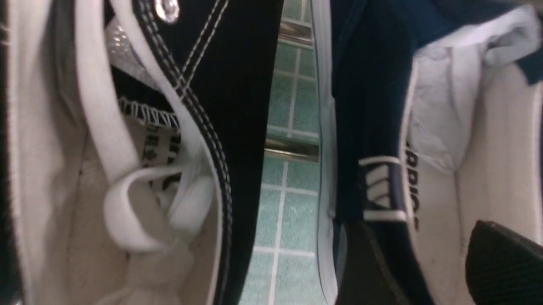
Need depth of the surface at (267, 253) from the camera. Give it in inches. 10.0
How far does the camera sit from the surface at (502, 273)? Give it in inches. 4.0
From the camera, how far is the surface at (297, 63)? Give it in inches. 11.6
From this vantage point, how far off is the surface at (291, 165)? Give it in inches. 10.7
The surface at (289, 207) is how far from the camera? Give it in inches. 10.4
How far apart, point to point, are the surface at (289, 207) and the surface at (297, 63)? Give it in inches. 4.4
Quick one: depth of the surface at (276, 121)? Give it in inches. 10.9
